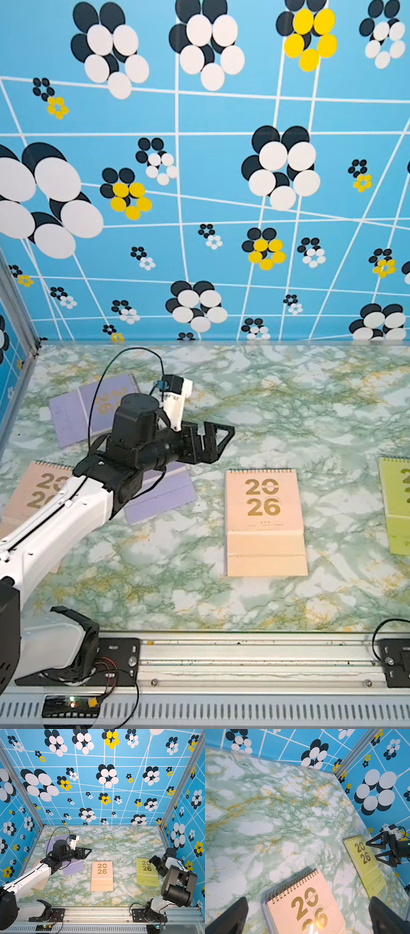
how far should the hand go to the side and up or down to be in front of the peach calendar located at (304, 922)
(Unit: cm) 0.2 to the left, then 18.0 down
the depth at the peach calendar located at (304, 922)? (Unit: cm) 25.4
